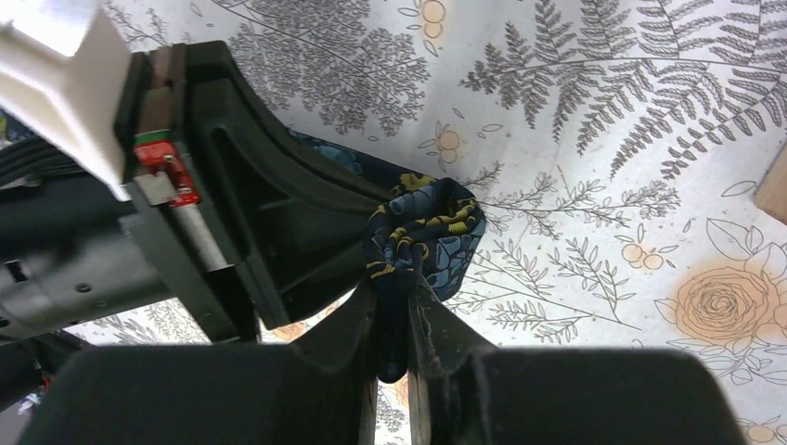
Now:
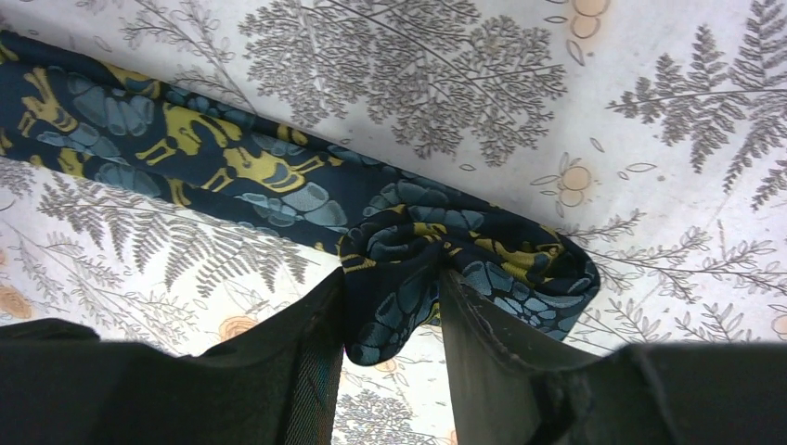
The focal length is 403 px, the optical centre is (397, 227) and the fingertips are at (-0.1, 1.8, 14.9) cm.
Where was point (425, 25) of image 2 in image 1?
[332, 39]
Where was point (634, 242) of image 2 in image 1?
[501, 189]
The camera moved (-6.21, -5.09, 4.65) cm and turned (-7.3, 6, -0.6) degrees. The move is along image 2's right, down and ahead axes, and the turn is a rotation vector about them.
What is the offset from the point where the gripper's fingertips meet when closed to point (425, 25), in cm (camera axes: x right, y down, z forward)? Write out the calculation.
In image 1: (332, 39)
Lens distortion: small
Corrected for the turn = (332, 39) rotated by (7.3, -6, 0.6) degrees = (284, -34)
Shift in x = 284 - 425 = -141 px
Pixels from centre = 284 - 397 = -113 px
Depth = (focal length * move right - pixels from centre * move ahead) / shift = (403 * (-6.21) - (-113) * 4.65) / (-141) = (-2502.63 - (-525.45)) / (-141) = -1977.18 / (-141) = 14.0 cm
Right of the camera = (x - centre x) * depth / focal length = (425 - 397) * 14.0 / 403 = 1.0 cm
Down from the camera = (y - centre y) * depth / focal length = (25 - 227) * 14.0 / 403 = -7.0 cm
Offset = (right, down, depth) - fingertips = (1.0, -7.0, 14.0) - (-0.1, 1.8, 14.9) = (1.1, -8.8, -0.9) cm
Would closing now pinch that exact spot? no
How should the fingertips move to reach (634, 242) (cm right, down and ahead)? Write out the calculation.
In image 1: (501, 189)
Lens distortion: small
Corrected for the turn = (501, 189) rotated by (7.3, -6, 0.6) degrees = (459, 139)
Shift in x = 459 - 634 = -175 px
Pixels from centre = 459 - 397 = 62 px
Depth = (focal length * move right - pixels from centre * move ahead) / shift = (403 * (-6.21) - 62 * 4.65) / (-175) = (-2502.63 - 288.3) / (-175) = -2790.93 / (-175) = 15.9 cm
Right of the camera = (x - centre x) * depth / focal length = (634 - 397) * 15.9 / 403 = 9.4 cm
Down from the camera = (y - centre y) * depth / focal length = (242 - 227) * 15.9 / 403 = 0.6 cm
Offset = (right, down, depth) - fingertips = (9.4, 0.6, 15.9) - (-0.1, 1.8, 14.9) = (9.5, -1.2, 1.0) cm
Would closing now pinch that exact spot? no
